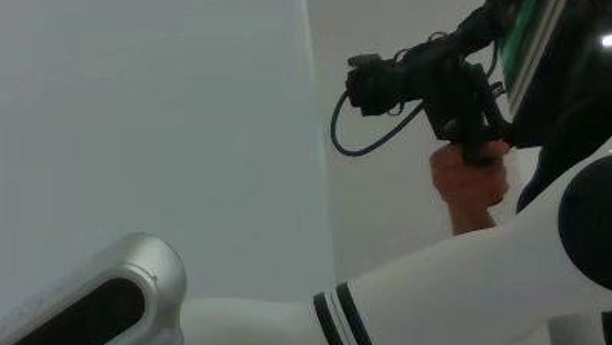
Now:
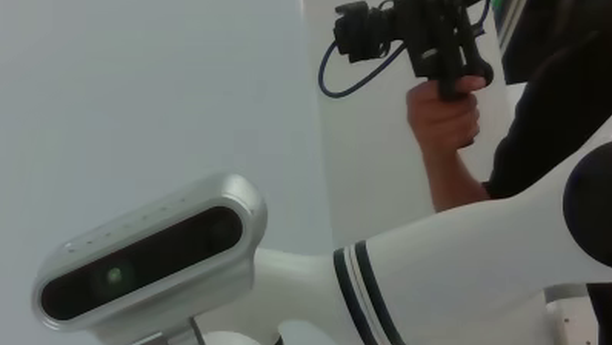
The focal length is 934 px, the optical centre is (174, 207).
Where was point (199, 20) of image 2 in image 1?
[203, 62]
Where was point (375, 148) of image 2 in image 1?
[384, 203]
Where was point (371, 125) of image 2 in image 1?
[380, 179]
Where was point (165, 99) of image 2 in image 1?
[166, 140]
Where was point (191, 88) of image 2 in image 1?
[193, 130]
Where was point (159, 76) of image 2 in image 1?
[160, 116]
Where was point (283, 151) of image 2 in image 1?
[285, 197]
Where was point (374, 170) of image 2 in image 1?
[382, 224]
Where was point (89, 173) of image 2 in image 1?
[86, 212]
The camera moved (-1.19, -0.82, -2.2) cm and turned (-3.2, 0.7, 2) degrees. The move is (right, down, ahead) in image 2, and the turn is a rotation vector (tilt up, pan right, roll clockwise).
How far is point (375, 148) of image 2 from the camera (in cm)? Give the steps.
Same point in image 1: (384, 203)
Lens distortion: small
With the camera's turn undone = (384, 203) rotated by (3.2, -0.7, -2) degrees = (371, 144)
Shift in x = 371 - 375 = -4 px, too small to triangulate
Depth ~ 183.9 cm
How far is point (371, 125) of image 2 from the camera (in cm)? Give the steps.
Same point in image 1: (380, 179)
Lens distortion: small
With the camera's turn undone = (380, 179) rotated by (3.2, -0.7, -2) degrees = (367, 120)
Shift in y = 120 - 125 = -5 px, too small to triangulate
Depth ~ 184.8 cm
